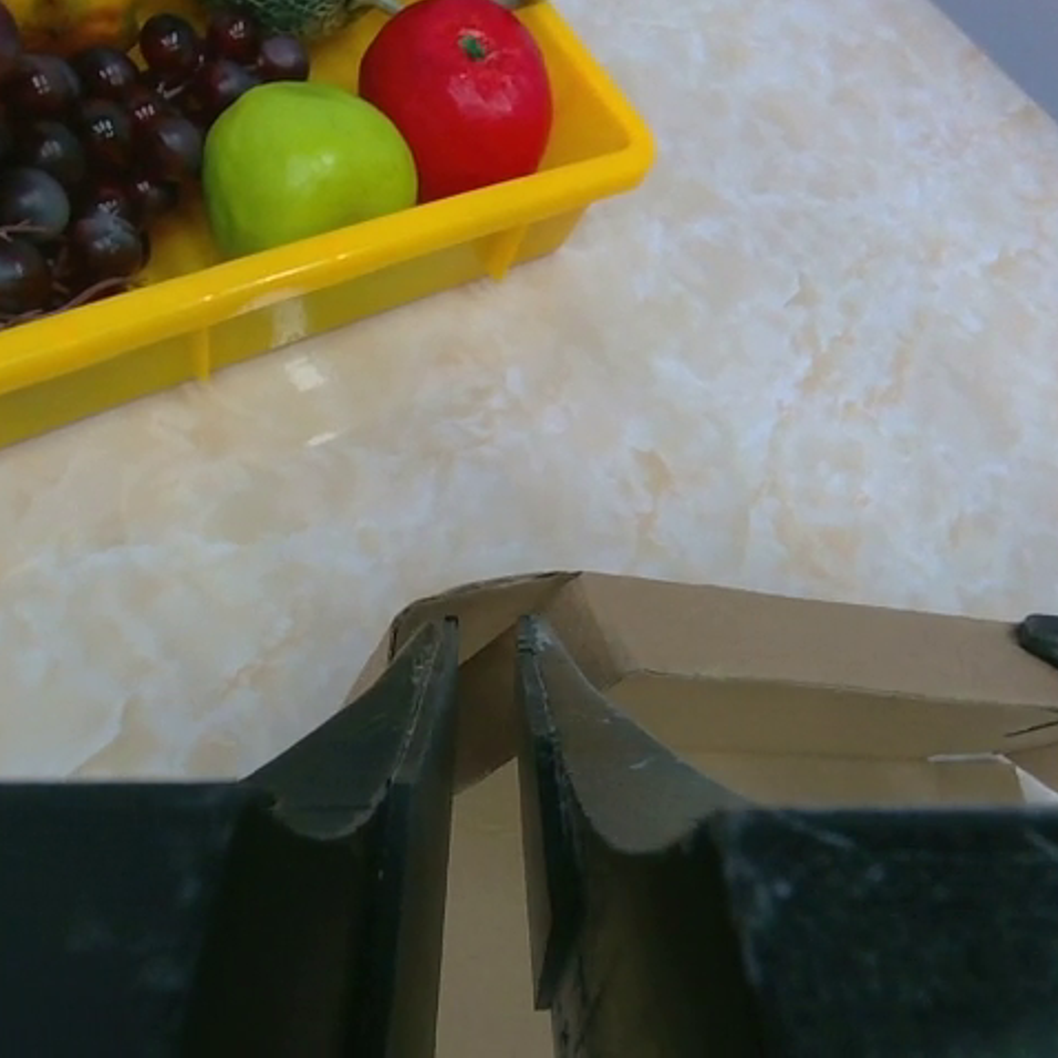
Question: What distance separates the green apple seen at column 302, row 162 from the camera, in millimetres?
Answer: 270mm

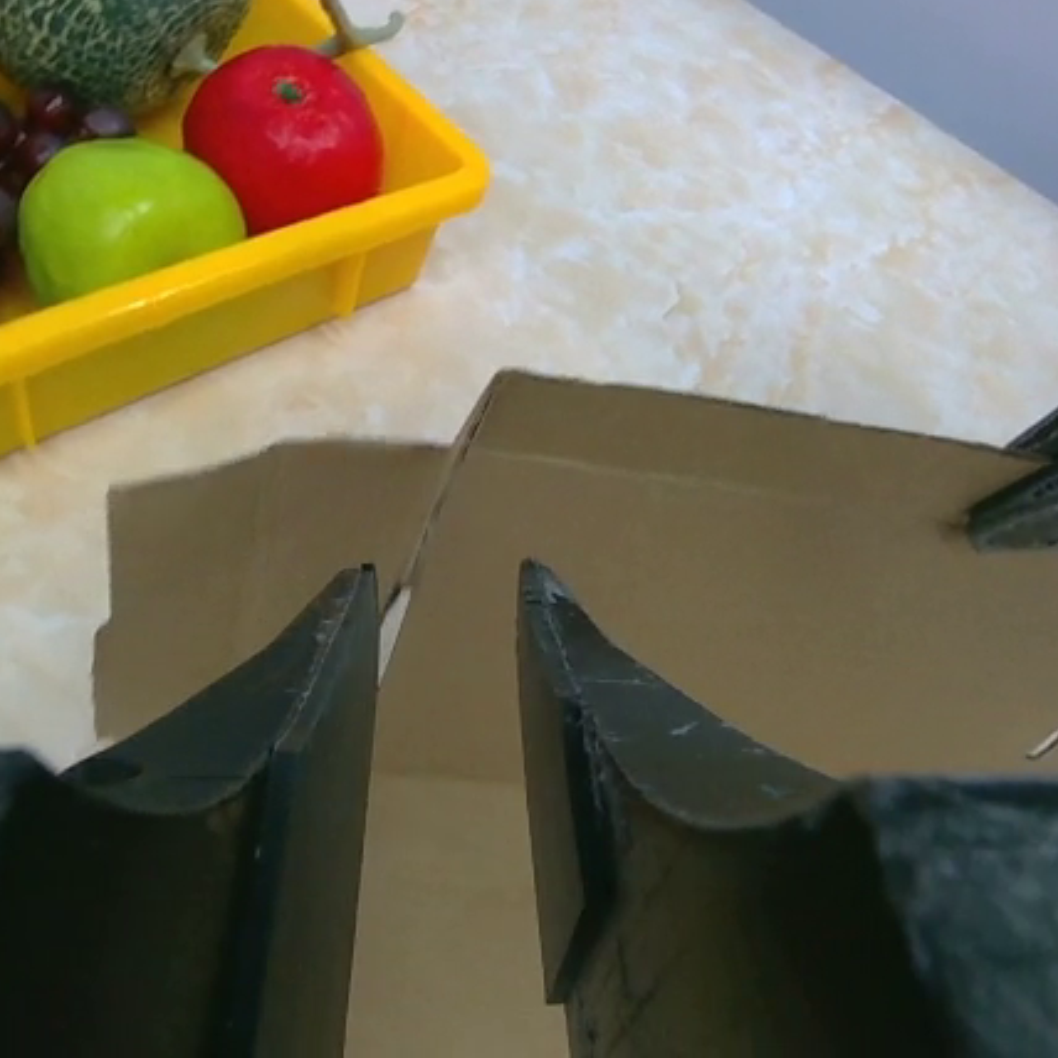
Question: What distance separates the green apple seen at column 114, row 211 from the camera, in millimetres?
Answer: 295mm

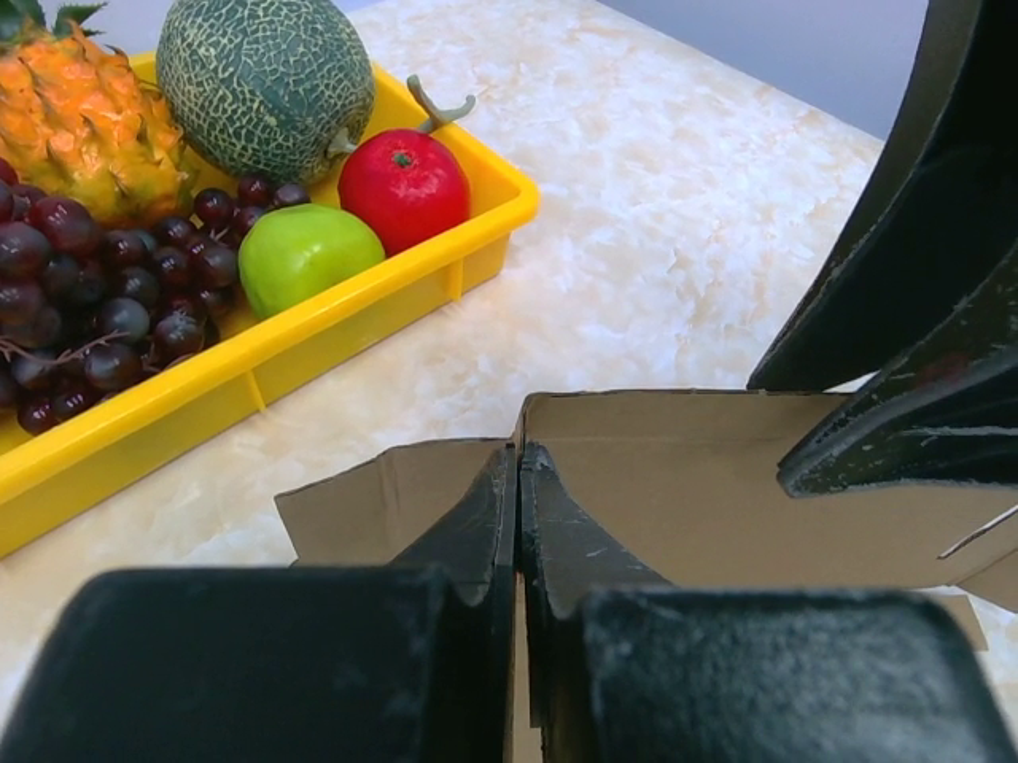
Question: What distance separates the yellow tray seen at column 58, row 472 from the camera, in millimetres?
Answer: 241mm

